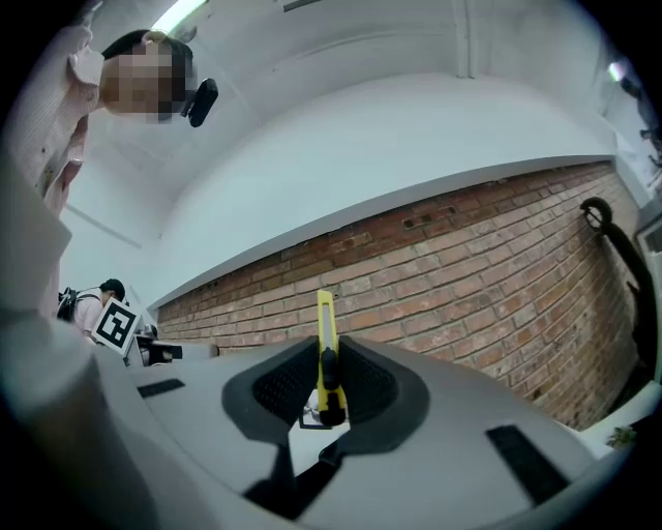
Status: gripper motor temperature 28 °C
> the depth at the spot at (449, 335)? Tell me briefly.
38.2 cm, roughly.
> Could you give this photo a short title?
Gripper view beside a brick wall
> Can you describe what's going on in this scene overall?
A wide fisheye view shows a gripper with dark jaws around a yellow and black cutter. Behind it are a brick wall and white surfaces, with a person at the upper left whose face is pixelated. Another person in a dark cap is farther back on the left, near a black and white square marker.
> For this image, determine the depth of the yellow utility knife at (326, 348). Tell me briefly.
Approximately 10.6 cm.
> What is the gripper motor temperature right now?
28 °C
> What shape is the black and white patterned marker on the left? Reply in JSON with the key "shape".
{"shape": "square"}
